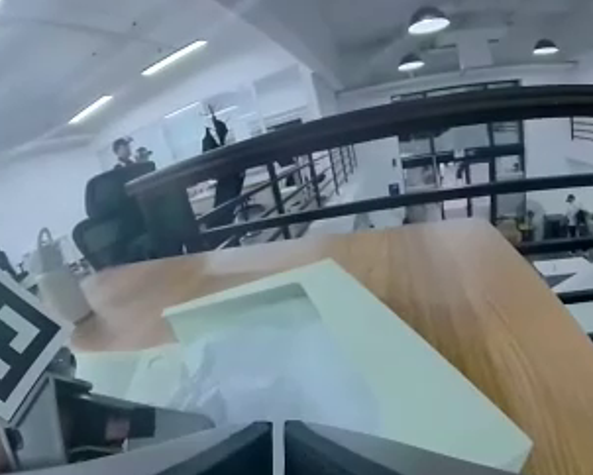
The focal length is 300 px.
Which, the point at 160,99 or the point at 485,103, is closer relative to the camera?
the point at 485,103

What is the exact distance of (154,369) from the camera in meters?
0.326

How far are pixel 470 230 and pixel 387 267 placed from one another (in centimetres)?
20.9

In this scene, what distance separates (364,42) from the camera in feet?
15.287

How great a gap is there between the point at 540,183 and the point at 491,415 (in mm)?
768

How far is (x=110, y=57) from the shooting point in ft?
12.237

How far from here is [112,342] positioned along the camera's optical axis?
42.3 centimetres

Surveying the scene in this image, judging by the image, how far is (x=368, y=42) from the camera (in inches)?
183.24

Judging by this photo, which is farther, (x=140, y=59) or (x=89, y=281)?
(x=140, y=59)

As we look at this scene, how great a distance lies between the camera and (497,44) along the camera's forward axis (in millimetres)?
4447

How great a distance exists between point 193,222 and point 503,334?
89.1 cm

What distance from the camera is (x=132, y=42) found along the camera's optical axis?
11.883 ft

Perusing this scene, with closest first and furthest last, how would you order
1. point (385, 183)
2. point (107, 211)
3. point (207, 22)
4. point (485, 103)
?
point (485, 103) < point (107, 211) < point (207, 22) < point (385, 183)

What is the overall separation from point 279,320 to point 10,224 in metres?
5.441

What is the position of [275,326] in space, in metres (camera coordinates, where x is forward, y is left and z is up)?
(0.345, 0.025, -0.107)

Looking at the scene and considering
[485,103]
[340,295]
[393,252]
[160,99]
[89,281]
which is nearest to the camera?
[340,295]

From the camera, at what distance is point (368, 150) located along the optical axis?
612.0cm

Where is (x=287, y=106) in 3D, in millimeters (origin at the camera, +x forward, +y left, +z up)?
(4878, 138, 2203)

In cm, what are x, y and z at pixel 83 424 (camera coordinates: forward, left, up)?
(12.6, 12.2, -10.4)

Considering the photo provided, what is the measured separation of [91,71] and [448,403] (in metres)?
5.562

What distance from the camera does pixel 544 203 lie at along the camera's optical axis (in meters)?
4.566

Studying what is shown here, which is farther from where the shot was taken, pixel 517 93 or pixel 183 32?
pixel 183 32

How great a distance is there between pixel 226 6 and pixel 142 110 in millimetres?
3732
